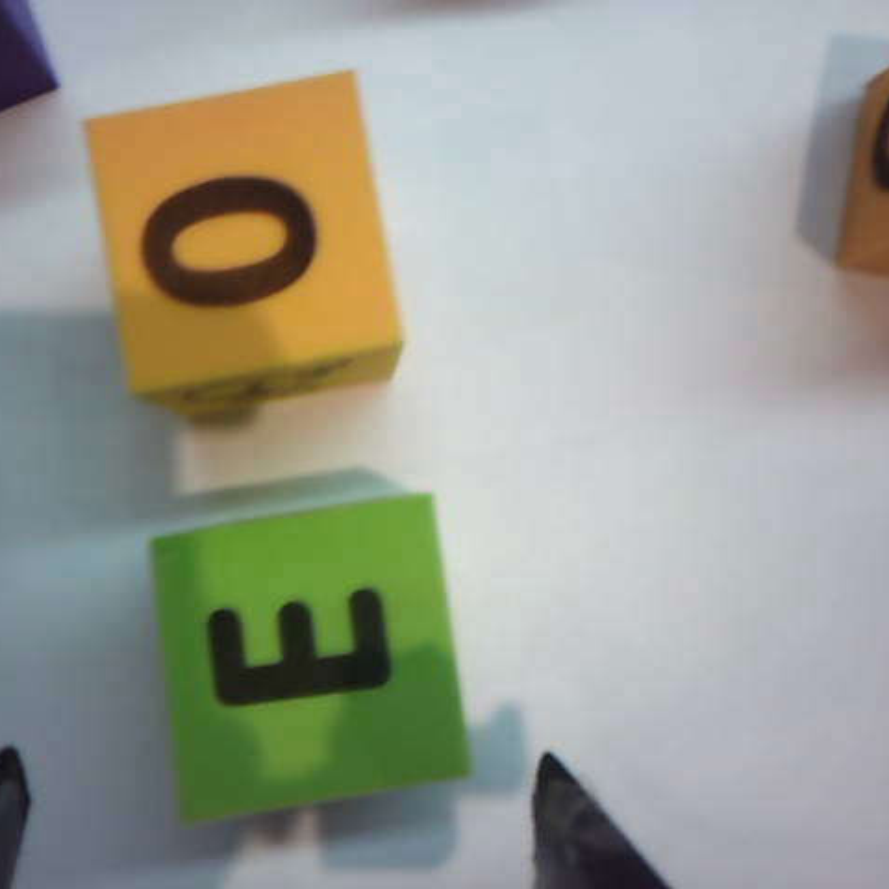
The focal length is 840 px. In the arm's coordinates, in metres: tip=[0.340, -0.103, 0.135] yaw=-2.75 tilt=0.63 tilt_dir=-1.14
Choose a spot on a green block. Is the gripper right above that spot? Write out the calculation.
Green block: at (312, 676)
Spot straight below the gripper: (310, 701)
Offset right in the image: about 0.000 m
Offset up in the image: about 0.004 m
Image right, in the arm's axes = (cos(yaw), sin(yaw)) = (cos(-2.75), sin(-2.75)) = (-0.924, -0.382)
Image up, in the arm's axes = (-sin(yaw), cos(yaw)) = (0.382, -0.924)
Move = offset right * image right + offset up * image up = 0.000 * (-0.924, -0.382) + 0.004 * (0.382, -0.924) = (0.002, -0.004) m
Target = tip + move = (0.340, -0.103) + (0.002, -0.004) = (0.342, -0.107) m
Distance to move = sqrt(0.002^2 + (-0.004)^2) = 0.004 m
Lined up (within 0.02 m)? 0.004 < 0.02, so yes
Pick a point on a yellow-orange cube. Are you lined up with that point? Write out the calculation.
Yellow-orange cube: at (237, 199)
Spot straight below the gripper: (310, 701)
Offset right in the image: about -0.016 m
Offset up in the image: about 0.089 m
Image right, in the arm's axes = (cos(yaw), sin(yaw)) = (cos(-2.75), sin(-2.75)) = (-0.924, -0.382)
Image up, in the arm's axes = (-sin(yaw), cos(yaw)) = (0.382, -0.924)
Move = offset right * image right + offset up * image up = -0.016 * (-0.924, -0.382) + 0.089 * (0.382, -0.924) = (0.049, -0.076) m
Target = tip + move = (0.340, -0.103) + (0.049, -0.076) = (0.389, -0.179) m
Distance to move = sqrt(0.049^2 + (-0.076)^2) = 0.090 m
Lined up (within 0.02 m)? 0.090 >= 0.02, so no
